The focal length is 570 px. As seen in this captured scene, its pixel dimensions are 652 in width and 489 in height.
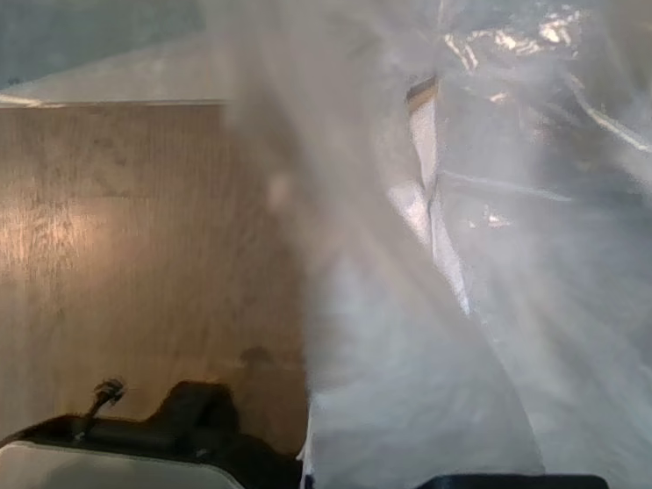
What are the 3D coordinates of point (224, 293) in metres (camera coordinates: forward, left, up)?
(0.804, 0.139, -0.068)

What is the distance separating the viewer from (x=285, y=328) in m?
0.788

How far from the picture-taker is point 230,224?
794mm

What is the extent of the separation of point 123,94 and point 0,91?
19.7cm

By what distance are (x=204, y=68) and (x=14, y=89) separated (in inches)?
11.61

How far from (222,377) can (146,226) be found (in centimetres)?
23.8

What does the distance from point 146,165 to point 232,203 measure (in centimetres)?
13.7

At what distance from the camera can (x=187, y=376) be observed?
828 millimetres

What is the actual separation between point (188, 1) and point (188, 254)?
346 millimetres

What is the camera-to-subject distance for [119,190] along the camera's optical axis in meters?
0.830

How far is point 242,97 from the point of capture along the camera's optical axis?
0.775m

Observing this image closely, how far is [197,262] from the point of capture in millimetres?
810

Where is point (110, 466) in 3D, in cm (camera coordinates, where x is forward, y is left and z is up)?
(57.4, 21.0, -21.7)

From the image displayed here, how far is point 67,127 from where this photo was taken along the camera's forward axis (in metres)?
0.841

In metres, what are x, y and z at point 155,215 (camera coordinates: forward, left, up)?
(0.819, 0.237, 0.041)

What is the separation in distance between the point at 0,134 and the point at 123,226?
235mm

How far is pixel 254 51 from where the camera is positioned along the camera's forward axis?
767 millimetres

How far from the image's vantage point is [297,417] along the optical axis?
2.606ft
